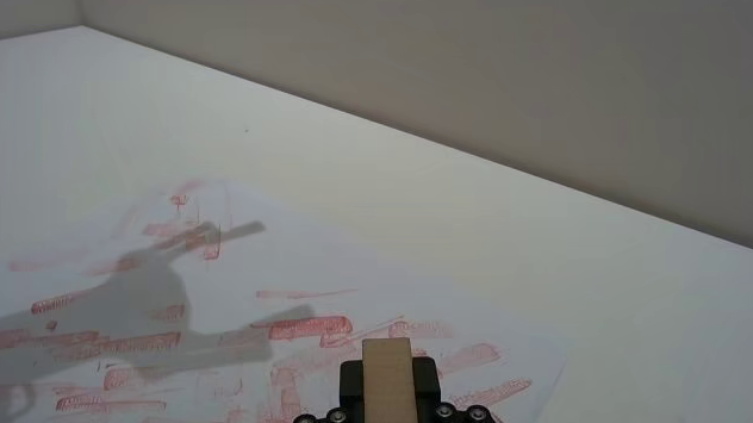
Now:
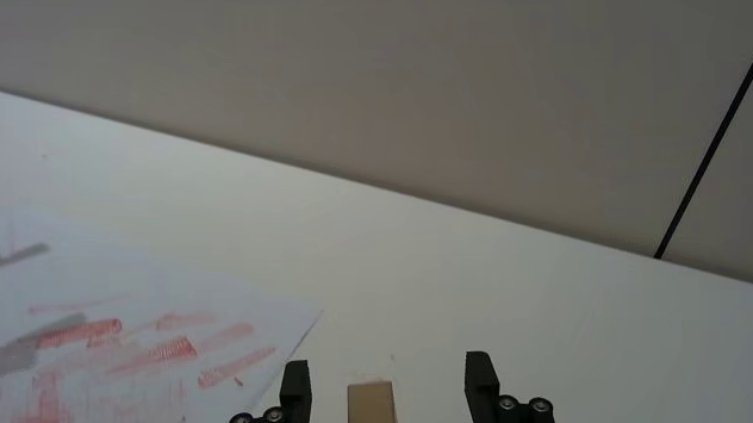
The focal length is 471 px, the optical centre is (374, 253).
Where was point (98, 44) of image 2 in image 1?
[308, 20]
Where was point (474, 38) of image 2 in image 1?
out of view
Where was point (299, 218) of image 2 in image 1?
[523, 225]
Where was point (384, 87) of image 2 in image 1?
[651, 82]
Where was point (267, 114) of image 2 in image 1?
[484, 105]
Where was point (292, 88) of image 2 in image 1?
[525, 77]
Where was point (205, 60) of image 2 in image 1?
[425, 40]
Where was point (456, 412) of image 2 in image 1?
out of view
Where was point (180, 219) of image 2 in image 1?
[392, 211]
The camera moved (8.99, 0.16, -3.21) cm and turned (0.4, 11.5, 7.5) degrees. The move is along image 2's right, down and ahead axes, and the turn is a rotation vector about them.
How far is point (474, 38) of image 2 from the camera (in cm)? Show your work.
In image 1: out of view, so can't triangulate
Depth: about 30.7 cm
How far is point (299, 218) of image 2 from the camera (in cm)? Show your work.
In image 1: (523, 225)
Lens distortion: small
Corrected for the turn = (523, 225) rotated by (-0.4, -11.5, -7.5) degrees = (420, 217)
Disparity in x = 420 - 299 = 121 px
Pixels from centre = 420 - 374 = 46 px
Depth = (focal length * move right - pixels from centre * move ahead) / disparity = (471 * 8.99 - 46 * (-3.21)) / 121 = (4234.29 - (-147.66)) / 121 = 4381.95 / 121 = 36.2 cm
